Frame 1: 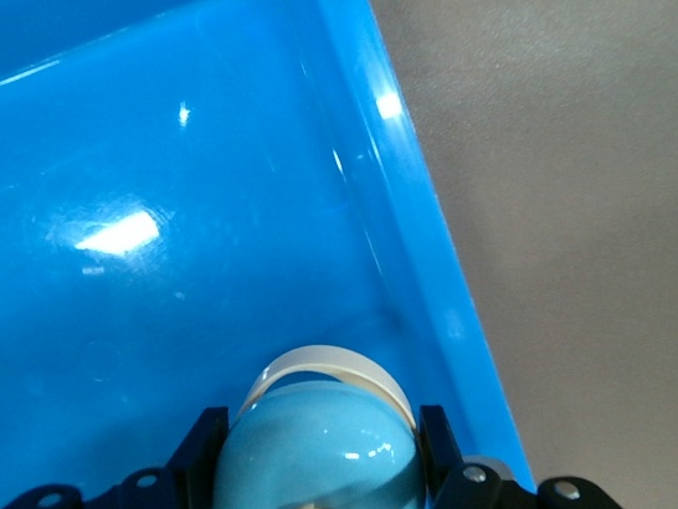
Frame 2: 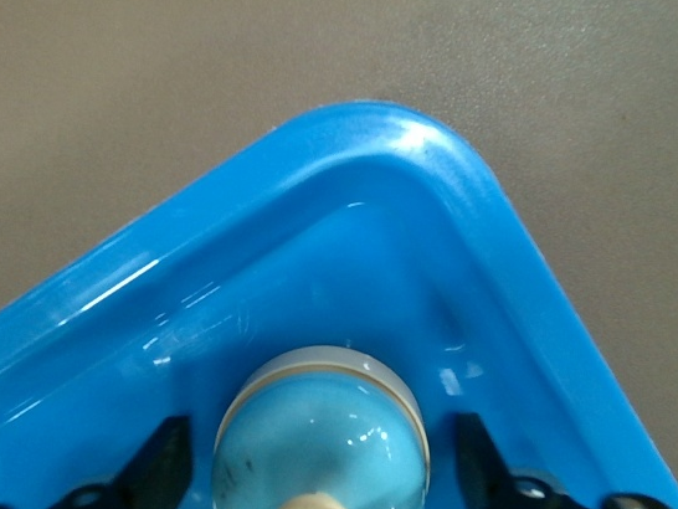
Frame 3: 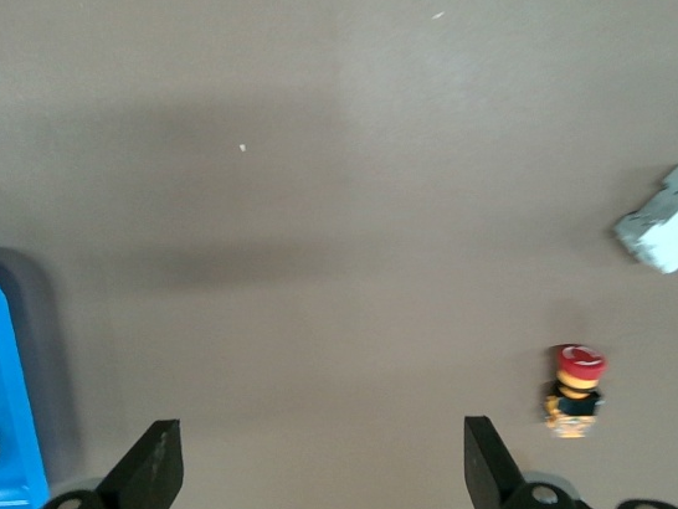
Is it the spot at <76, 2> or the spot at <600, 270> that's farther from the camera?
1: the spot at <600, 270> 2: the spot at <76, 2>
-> 1
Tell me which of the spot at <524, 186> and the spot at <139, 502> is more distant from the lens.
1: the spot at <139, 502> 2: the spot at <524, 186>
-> 2
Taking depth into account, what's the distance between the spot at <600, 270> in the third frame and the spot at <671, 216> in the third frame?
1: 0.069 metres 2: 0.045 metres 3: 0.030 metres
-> 1
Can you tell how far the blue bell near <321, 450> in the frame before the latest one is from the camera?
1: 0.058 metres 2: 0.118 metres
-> 2
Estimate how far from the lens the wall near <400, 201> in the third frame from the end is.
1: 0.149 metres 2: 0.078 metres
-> 1
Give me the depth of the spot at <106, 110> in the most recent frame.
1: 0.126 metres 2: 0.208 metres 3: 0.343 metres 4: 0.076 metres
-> 3
